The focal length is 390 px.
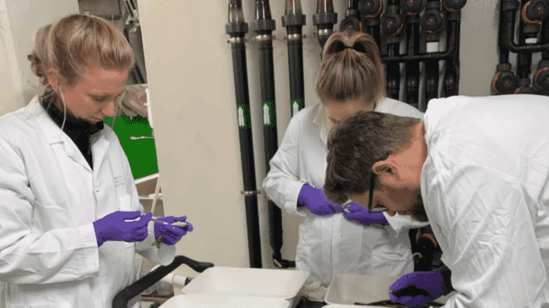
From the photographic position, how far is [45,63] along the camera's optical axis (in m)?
1.04

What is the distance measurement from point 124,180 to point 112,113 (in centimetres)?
24

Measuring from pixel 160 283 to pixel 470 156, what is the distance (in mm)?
1834

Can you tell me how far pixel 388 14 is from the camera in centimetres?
171

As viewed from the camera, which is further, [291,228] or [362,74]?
[291,228]

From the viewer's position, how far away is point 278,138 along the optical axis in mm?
2137

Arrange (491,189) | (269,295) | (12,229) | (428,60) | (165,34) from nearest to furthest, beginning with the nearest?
(491,189), (12,229), (269,295), (428,60), (165,34)

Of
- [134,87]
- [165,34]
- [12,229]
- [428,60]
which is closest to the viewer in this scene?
[12,229]

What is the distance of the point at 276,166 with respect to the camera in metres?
1.67

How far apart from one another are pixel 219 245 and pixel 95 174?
1287 millimetres

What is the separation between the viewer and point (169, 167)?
2303 millimetres

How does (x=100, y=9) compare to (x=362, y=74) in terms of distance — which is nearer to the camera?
(x=362, y=74)

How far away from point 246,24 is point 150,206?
7.38ft

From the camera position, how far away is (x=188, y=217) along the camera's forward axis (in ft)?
7.66

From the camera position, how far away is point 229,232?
2297 millimetres

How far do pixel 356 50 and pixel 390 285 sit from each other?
2.58 feet

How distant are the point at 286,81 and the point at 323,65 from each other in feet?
2.32

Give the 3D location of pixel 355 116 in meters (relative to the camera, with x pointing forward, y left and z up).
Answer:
(0.88, -0.18, 0.08)

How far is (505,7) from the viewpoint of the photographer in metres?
1.65

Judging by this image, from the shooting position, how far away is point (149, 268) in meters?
3.20

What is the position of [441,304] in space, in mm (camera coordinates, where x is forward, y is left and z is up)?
(1099, -469, -421)

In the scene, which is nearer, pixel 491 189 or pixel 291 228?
pixel 491 189

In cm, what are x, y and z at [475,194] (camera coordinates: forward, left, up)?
(66, -34, -7)
